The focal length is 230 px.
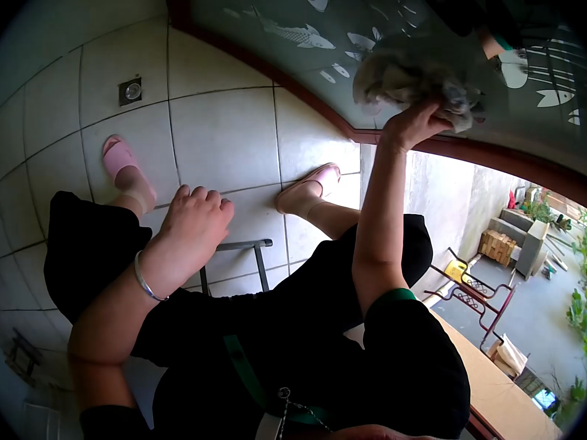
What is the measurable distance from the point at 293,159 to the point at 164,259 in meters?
0.584

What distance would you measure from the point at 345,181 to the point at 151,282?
70.1 centimetres

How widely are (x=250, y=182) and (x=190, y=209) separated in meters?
0.453

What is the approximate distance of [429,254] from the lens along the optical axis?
42.2cm

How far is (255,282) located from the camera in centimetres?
80.4

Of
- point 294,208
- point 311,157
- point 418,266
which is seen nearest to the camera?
point 418,266

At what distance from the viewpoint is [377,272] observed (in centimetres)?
31.7

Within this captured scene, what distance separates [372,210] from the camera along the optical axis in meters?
0.353

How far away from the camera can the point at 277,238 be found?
78.5cm

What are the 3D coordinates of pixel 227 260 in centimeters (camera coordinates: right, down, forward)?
(-22.0, 13.5, 72.3)

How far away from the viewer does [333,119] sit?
0.697 meters

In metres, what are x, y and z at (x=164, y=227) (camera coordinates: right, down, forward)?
(-0.138, 0.008, 0.214)

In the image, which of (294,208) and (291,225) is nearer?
(294,208)

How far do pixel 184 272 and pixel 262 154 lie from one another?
0.527 m

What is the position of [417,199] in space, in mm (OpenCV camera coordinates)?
(630, -108, 1022)

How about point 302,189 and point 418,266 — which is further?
point 302,189

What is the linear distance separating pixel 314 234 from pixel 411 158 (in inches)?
22.76

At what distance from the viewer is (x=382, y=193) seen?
13.32 inches

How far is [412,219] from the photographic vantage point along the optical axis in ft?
1.478

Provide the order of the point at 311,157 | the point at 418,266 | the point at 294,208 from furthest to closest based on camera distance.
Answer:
the point at 311,157 > the point at 294,208 > the point at 418,266

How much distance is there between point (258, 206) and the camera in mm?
728

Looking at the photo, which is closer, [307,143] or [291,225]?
[307,143]

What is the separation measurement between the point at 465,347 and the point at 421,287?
0.742 metres
